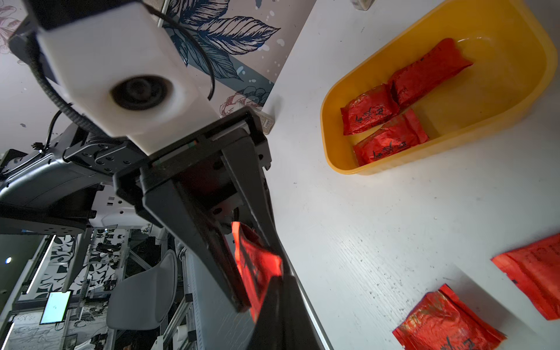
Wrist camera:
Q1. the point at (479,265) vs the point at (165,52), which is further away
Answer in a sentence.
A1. Out of the point at (479,265) and the point at (165,52), the one further from the camera is the point at (479,265).

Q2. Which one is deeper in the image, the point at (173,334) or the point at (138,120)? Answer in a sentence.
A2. Seen from the camera, of the point at (138,120) and the point at (173,334) the further one is the point at (173,334).

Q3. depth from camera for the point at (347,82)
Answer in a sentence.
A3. From the lens, the point at (347,82) is about 337 mm away.

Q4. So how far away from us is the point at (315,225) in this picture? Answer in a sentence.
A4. The point at (315,225) appears at a camera distance of 400 mm.

